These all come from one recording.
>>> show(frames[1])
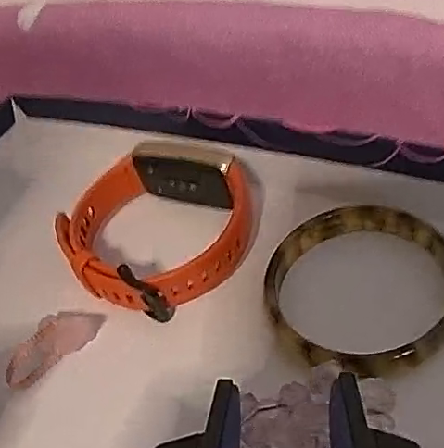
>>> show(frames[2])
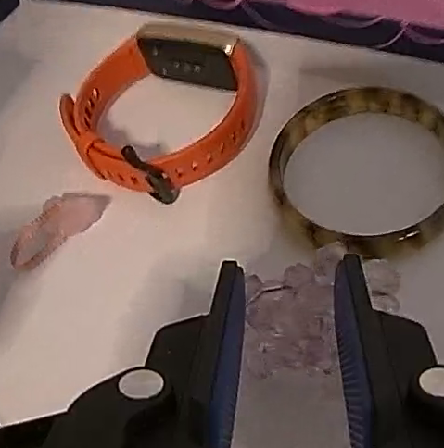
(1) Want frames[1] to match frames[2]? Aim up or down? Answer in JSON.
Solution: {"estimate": "down"}
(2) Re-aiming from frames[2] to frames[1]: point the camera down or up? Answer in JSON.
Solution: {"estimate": "up"}
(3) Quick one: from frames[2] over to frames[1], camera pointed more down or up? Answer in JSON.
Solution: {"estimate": "up"}
